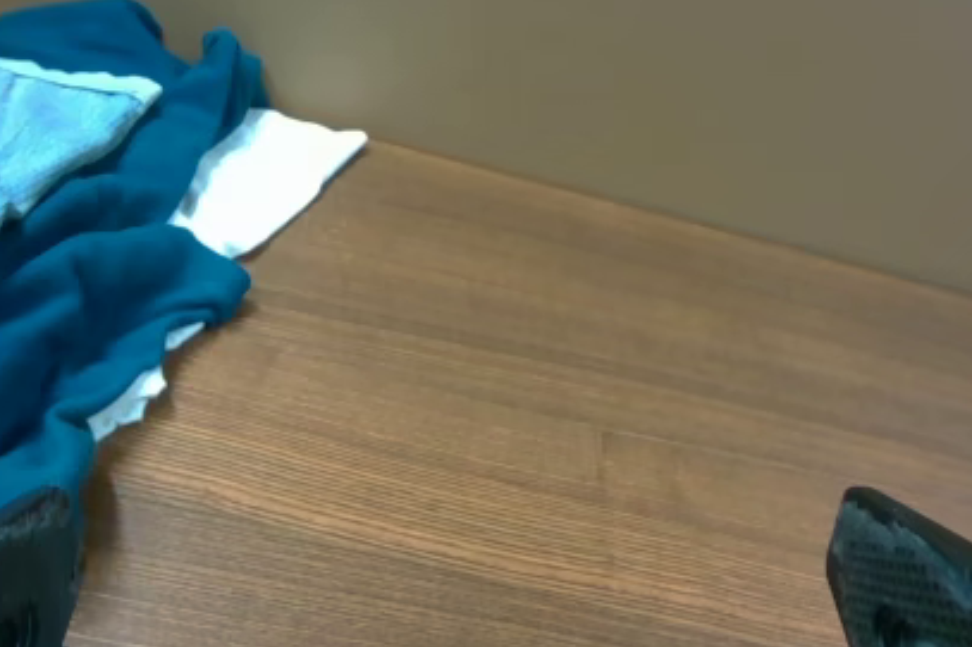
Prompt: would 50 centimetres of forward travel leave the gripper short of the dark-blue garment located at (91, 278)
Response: No.

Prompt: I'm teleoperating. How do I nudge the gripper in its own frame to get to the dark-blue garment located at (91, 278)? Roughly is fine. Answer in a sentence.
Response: It's 16 centimetres left, 8 centimetres down and 22 centimetres forward.

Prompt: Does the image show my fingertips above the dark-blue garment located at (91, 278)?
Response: No.

